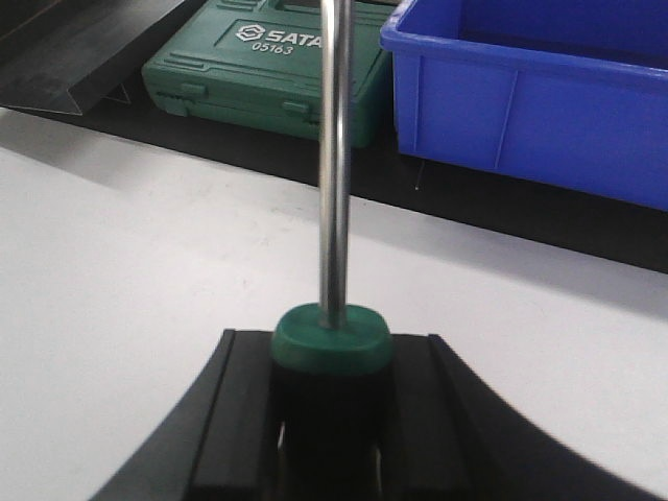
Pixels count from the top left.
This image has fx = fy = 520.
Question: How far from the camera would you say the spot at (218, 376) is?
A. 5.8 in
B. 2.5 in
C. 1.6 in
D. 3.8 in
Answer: D.

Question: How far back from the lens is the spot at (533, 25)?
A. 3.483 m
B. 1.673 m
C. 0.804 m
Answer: C.

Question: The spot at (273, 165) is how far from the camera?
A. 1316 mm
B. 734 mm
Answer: B.

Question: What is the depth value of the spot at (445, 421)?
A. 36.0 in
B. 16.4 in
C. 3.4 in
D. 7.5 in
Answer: C.

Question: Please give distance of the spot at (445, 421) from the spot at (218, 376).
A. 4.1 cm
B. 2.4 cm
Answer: A.

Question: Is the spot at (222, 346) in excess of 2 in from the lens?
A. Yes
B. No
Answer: A.

